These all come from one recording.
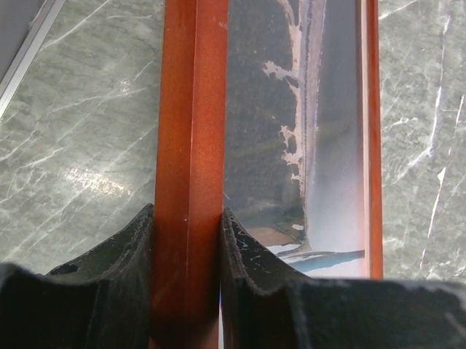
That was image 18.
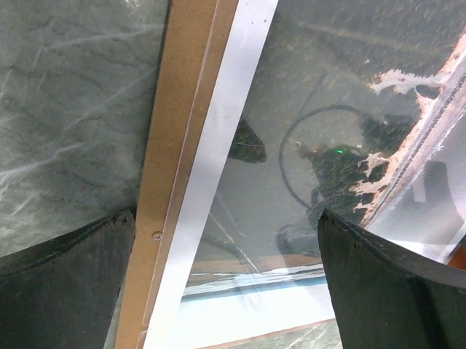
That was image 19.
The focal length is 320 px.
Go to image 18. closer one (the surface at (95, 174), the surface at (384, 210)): surface at (95, 174)
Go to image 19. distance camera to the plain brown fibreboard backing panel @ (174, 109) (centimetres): 12.9
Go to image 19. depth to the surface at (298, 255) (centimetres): 21.8
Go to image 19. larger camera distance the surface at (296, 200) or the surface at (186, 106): surface at (296, 200)
